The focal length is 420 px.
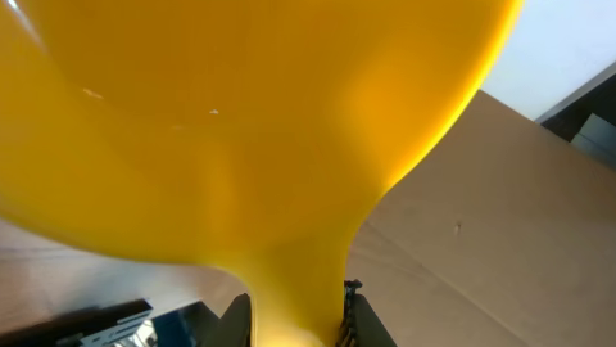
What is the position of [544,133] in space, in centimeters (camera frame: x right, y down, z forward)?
(53.7, -9.2, 94.7)

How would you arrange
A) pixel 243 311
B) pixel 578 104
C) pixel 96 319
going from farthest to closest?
pixel 578 104
pixel 96 319
pixel 243 311

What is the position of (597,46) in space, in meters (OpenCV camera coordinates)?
(0.439, -0.192, 0.630)

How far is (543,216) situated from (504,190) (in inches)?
3.81

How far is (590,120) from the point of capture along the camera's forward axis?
84.2 centimetres

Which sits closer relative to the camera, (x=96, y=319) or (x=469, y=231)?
(x=96, y=319)

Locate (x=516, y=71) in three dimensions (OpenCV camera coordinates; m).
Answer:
(0.412, -0.202, 0.822)

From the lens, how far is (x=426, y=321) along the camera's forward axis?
961 millimetres

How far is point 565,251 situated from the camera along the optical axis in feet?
3.00

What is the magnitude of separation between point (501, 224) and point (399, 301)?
0.952ft

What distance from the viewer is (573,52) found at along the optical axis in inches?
26.45

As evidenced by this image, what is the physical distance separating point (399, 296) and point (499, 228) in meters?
0.28

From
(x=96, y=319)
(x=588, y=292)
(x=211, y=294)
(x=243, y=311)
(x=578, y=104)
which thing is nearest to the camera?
(x=243, y=311)

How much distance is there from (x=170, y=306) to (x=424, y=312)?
0.56m

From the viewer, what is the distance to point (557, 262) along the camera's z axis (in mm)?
915

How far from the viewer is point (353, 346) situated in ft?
0.24

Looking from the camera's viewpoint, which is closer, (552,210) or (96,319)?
(96,319)

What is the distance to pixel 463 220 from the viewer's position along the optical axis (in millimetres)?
963

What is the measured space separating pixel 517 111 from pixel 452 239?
13.08 inches

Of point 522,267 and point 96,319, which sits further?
point 522,267

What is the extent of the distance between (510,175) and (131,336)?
0.84 m

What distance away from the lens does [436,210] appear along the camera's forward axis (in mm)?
978

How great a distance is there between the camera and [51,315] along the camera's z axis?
47.7cm
